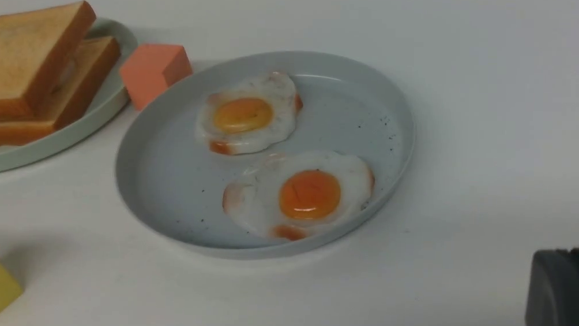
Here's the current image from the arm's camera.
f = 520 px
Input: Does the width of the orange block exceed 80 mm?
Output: no
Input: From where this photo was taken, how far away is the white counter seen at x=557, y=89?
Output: In camera coordinates, the white counter has a depth of 383 mm.
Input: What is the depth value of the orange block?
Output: In this image, the depth of the orange block is roughly 366 mm.
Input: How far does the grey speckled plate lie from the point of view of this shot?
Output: The grey speckled plate appears at a camera distance of 333 mm.
